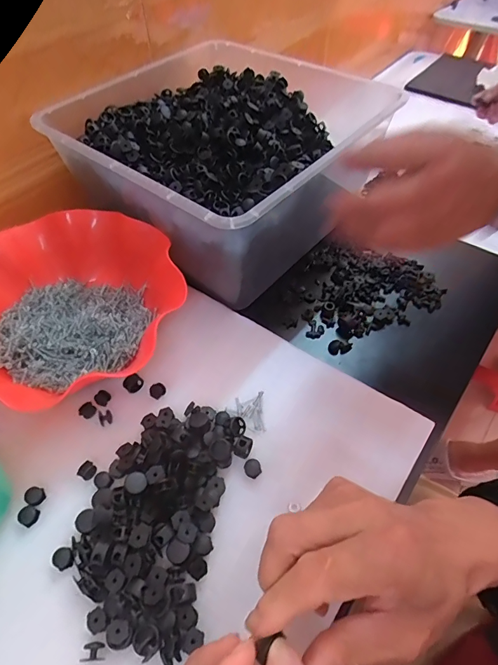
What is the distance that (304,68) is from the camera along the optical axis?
486 millimetres

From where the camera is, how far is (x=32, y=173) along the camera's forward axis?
1.477 feet

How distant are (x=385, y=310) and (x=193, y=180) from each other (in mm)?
243

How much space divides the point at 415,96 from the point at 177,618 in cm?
115.3

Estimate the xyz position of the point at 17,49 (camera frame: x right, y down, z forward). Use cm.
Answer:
(-23.3, -28.4, 40.5)

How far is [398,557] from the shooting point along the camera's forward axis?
0.190 m

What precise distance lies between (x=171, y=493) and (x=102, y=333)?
165 millimetres

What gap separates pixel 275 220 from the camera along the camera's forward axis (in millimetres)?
367

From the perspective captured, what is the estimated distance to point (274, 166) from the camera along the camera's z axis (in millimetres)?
434

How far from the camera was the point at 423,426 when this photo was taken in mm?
342

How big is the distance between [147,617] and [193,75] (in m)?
0.603

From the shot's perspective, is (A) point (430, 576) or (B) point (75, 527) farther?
(B) point (75, 527)

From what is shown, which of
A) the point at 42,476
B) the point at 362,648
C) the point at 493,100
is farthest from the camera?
the point at 493,100

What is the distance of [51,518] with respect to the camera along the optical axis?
30.6 centimetres

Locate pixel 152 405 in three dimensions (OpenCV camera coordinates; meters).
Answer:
(-0.088, 0.066, 0.364)

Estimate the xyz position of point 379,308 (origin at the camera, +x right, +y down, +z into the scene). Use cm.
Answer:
(14.2, -2.6, 43.9)

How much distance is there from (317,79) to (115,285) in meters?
0.343

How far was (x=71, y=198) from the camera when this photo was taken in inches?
18.83

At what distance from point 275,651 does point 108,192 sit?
419 millimetres

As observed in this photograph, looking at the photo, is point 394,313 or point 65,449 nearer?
point 65,449

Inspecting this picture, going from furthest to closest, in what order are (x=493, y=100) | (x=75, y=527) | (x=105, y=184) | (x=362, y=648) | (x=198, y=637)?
(x=493, y=100) → (x=105, y=184) → (x=75, y=527) → (x=198, y=637) → (x=362, y=648)

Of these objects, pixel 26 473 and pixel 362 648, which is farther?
pixel 26 473

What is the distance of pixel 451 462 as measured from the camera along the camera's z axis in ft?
3.410
